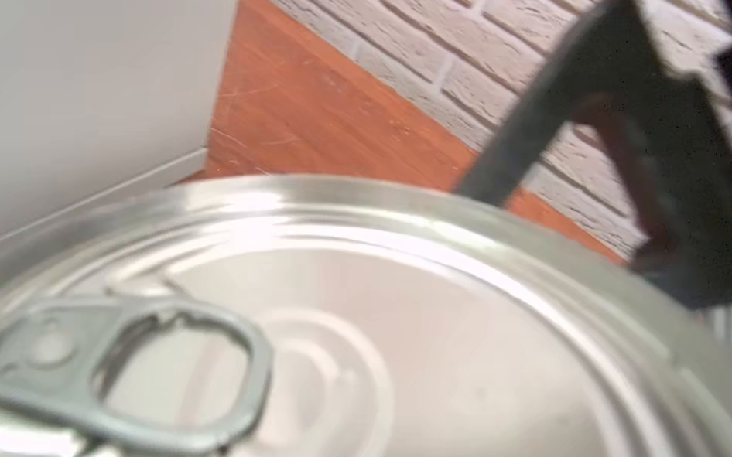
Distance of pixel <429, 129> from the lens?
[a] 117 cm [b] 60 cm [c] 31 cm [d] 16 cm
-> b
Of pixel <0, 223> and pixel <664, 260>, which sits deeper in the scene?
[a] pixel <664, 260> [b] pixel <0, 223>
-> b
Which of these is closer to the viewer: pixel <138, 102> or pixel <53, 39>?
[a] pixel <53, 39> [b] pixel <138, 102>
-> a
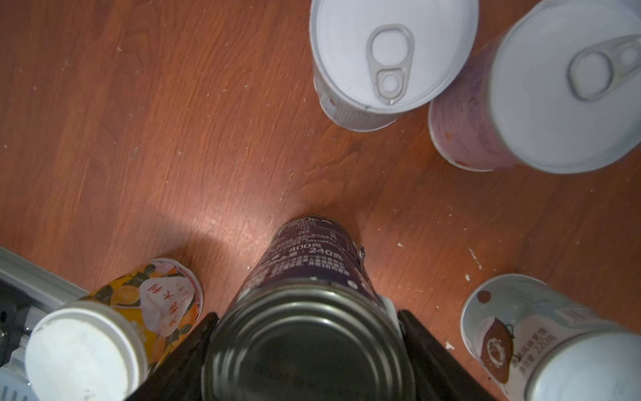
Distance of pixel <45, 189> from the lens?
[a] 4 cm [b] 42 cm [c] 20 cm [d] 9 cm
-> c
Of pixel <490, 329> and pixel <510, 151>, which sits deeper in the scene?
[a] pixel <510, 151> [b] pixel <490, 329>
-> b
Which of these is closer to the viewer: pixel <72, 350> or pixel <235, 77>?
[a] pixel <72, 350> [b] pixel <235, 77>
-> a
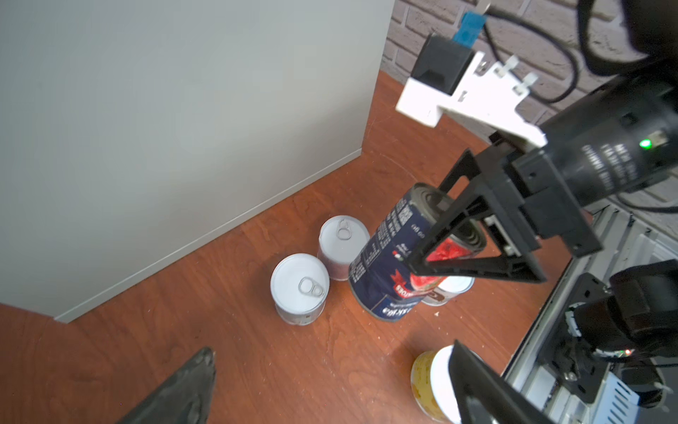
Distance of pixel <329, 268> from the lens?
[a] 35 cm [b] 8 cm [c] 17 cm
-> a
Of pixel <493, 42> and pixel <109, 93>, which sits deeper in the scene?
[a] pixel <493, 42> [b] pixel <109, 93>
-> a
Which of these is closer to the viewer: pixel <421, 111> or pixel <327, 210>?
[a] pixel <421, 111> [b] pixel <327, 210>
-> a
